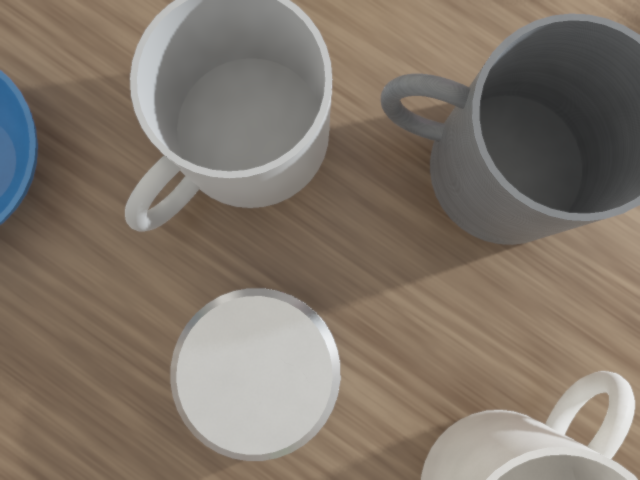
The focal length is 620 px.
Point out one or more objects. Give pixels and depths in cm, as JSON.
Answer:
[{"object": "can", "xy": [255, 374], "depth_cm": 30.4}]

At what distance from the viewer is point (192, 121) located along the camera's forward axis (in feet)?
1.145

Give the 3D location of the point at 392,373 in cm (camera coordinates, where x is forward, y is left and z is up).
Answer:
(33.8, -4.0, -7.3)

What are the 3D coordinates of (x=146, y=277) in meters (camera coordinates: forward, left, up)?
(0.344, 0.097, -0.021)

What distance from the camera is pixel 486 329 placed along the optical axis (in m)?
0.341

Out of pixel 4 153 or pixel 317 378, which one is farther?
pixel 4 153

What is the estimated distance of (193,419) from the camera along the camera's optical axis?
30.1 centimetres

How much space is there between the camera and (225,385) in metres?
0.303

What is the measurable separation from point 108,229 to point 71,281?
0.115 feet

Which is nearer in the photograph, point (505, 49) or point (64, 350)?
point (505, 49)

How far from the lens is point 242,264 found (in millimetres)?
345

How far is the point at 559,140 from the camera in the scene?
1.143ft

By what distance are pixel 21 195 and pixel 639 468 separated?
35.6 cm

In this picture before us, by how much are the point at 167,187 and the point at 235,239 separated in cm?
4.9

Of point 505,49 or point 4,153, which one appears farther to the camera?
point 4,153

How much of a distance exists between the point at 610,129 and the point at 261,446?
23.5cm

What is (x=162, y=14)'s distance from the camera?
0.902 ft

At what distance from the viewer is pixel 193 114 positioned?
35.0 cm
